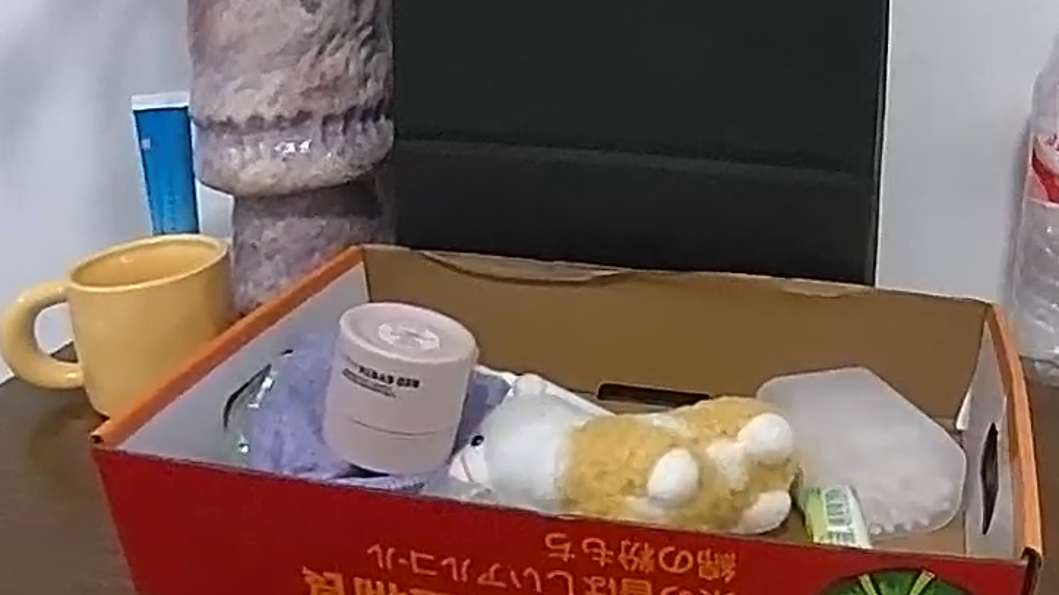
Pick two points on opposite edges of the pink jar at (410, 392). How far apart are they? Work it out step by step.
Actual span ~ 5.4 cm
Endpoints: (330, 377), (466, 404)
Apparent span = sqrt((466 - 330)**2 + (404 - 377)**2) = 139 px
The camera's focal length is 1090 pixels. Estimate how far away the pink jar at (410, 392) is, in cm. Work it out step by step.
Depth = focal length * actual span / apparent span = 1090 * 5.4 / 139 = 42.3 cm
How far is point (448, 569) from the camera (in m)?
0.350
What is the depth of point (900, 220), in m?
0.632
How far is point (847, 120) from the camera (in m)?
0.494
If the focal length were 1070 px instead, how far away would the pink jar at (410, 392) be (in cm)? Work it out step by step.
Depth = focal length * actual span / apparent span = 1070 * 5.4 / 139 = 41.6 cm
